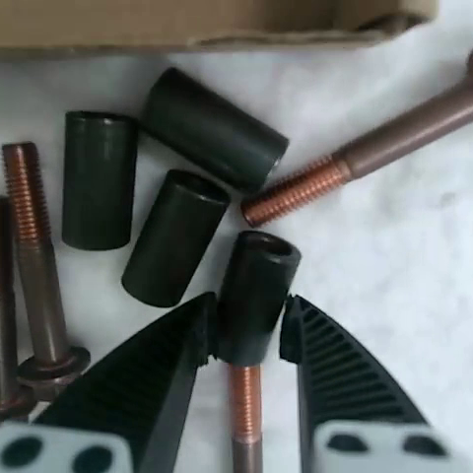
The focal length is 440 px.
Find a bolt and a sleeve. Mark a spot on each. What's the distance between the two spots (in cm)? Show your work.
Bolt: pixel (244, 420), depth ≈ 13.7 cm
Sleeve: pixel (261, 267), depth ≈ 11.2 cm
Difference in the image plane ≈ 4.9 cm
Depth difference = 13.7 − 11.2 = 2.5 cm
Distance = √(difference in the image plane² + depth difference²) = √(4.9² + 2.5²) = 5.5 cm
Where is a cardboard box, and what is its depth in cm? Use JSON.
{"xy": [164, 26], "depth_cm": 10.8}
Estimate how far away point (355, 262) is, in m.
0.128
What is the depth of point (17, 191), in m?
0.120
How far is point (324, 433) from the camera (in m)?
0.075
